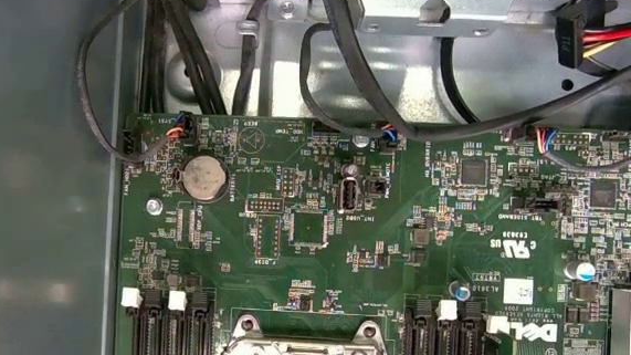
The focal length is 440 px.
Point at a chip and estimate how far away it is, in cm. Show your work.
Pixel: (602, 190)
Edge pixels: (603, 179), (603, 207)
Apparent span = 207 − 179 = 28 px
True span ≈ 1.2 cm
Distance = focal length × true span ÷ apparent span = 440 × 1.2 ÷ 28 = 18.9 cm
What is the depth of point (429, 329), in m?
0.193
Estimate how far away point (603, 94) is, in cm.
20.9
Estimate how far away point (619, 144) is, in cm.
19.6
